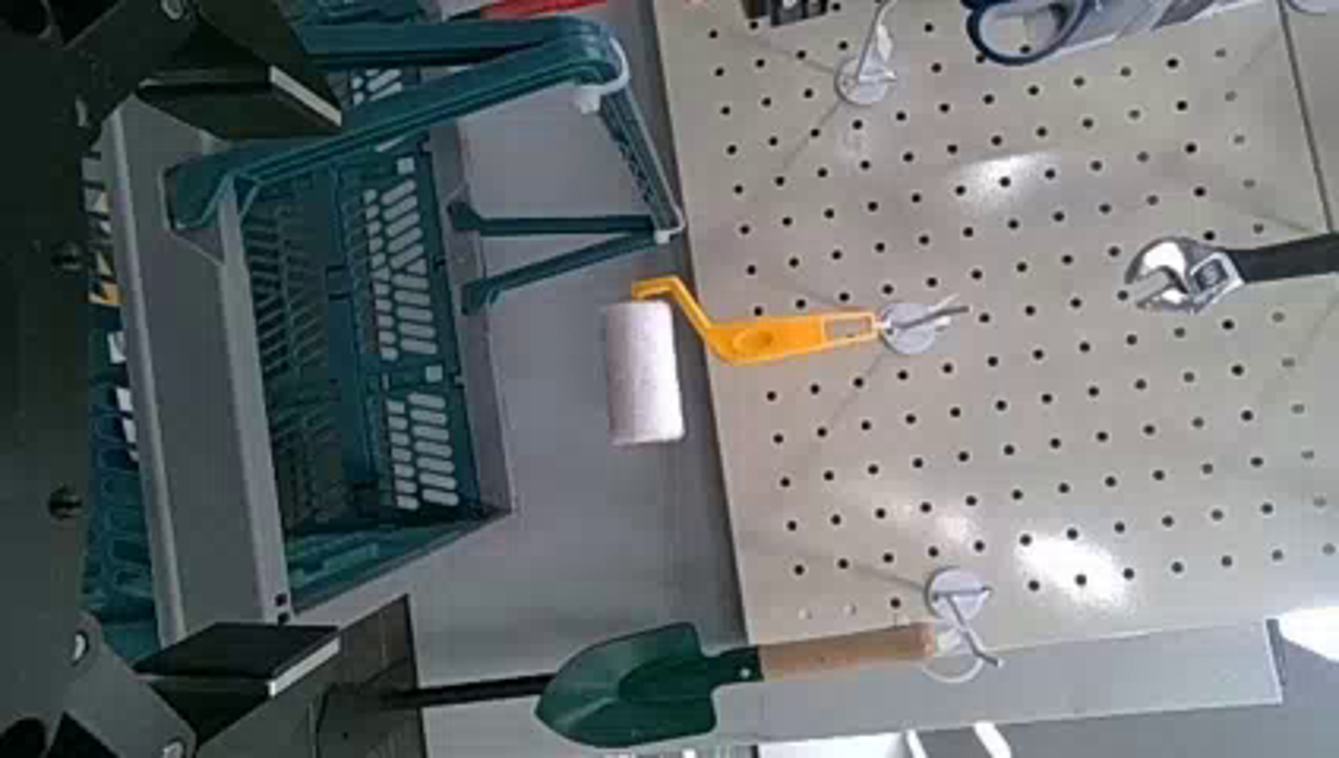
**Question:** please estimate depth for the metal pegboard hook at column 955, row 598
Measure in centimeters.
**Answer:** About 43.3 centimeters

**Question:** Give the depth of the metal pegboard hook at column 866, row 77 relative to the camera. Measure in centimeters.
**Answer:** About 46.2 centimeters

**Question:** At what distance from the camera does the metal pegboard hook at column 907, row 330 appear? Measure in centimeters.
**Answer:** About 44.6 centimeters

